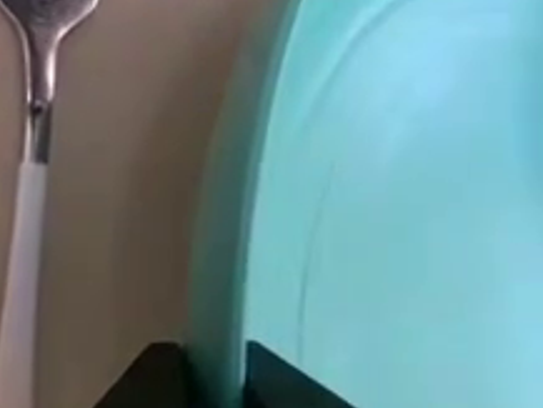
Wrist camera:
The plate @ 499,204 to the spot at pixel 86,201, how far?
85 millimetres

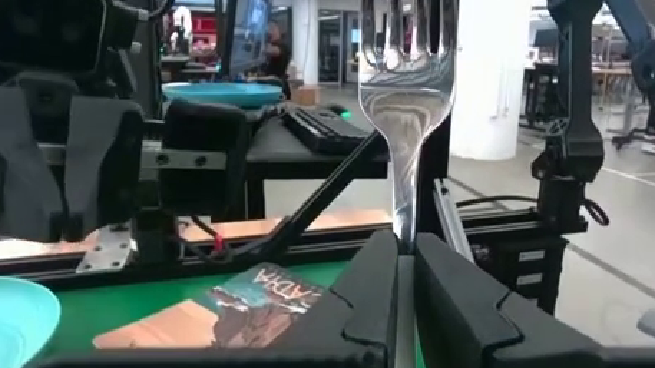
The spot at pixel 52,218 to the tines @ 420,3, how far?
140 millimetres

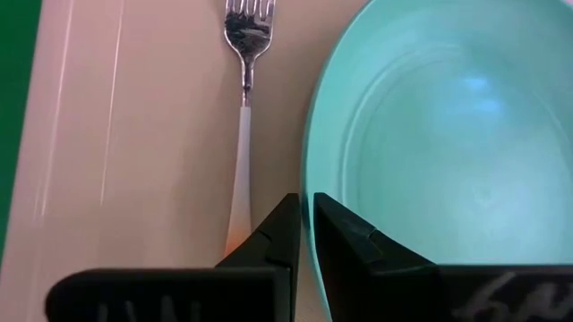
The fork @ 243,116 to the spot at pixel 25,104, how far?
90 millimetres

